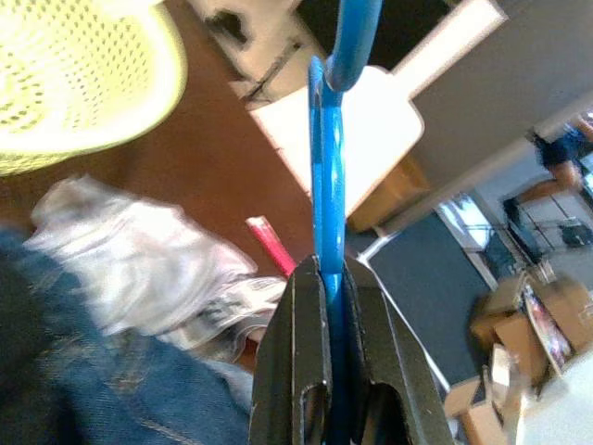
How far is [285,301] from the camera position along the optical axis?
0.085 m

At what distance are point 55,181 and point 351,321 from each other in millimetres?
318

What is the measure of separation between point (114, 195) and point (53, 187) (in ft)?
0.151

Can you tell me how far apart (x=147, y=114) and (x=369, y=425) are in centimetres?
28.5

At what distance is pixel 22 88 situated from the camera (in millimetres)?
348

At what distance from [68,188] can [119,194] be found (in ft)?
0.145

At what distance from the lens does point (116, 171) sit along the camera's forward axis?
35.6 cm

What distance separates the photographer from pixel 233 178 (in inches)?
17.95

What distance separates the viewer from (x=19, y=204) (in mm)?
284

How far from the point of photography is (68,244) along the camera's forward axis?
28.5cm

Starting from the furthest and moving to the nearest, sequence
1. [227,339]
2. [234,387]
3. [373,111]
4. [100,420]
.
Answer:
[373,111] → [227,339] → [234,387] → [100,420]

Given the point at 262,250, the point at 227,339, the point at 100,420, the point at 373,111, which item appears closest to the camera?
the point at 100,420

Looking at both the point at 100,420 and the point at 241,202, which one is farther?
the point at 241,202

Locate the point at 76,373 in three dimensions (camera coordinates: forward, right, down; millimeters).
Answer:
(164, -95, 68)

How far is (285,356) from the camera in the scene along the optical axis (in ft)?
0.233

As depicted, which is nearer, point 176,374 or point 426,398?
point 426,398

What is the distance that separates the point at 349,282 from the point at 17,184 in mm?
307

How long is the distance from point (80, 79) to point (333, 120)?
37.4cm

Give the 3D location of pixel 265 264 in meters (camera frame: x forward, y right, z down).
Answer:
(0.413, -0.032, 0.053)

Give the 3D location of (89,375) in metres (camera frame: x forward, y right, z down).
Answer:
(0.166, -0.090, 0.070)

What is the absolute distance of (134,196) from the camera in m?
0.354

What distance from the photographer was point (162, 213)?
352 millimetres

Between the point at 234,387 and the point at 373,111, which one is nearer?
the point at 234,387
